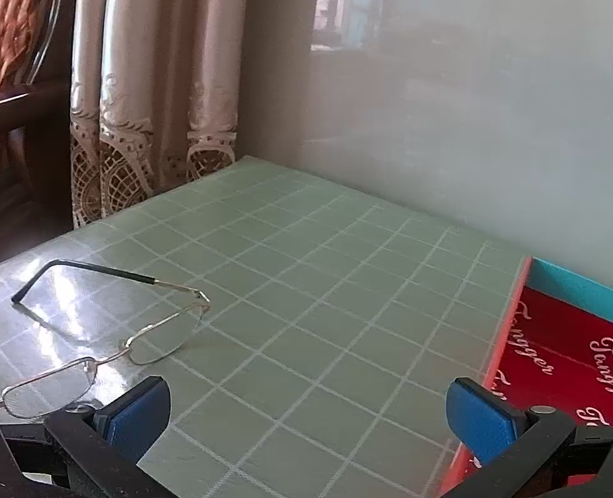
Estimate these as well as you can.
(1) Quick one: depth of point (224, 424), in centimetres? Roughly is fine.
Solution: 20
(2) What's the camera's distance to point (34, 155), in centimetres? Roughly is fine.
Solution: 56
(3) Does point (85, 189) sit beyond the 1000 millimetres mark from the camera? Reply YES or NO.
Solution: NO
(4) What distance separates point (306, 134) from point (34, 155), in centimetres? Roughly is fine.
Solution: 37
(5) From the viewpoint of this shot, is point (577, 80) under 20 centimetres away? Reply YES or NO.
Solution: NO
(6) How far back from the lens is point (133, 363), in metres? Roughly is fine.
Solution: 0.23
